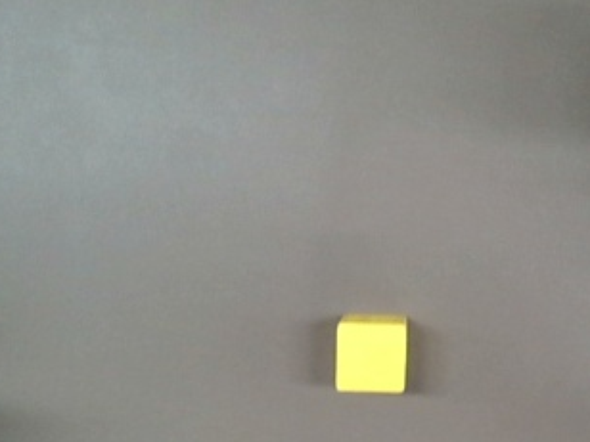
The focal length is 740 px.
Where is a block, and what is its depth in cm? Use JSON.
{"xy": [372, 356], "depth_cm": 52.8}
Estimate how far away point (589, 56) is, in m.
0.55
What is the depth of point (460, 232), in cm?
56.7
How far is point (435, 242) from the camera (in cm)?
56.9
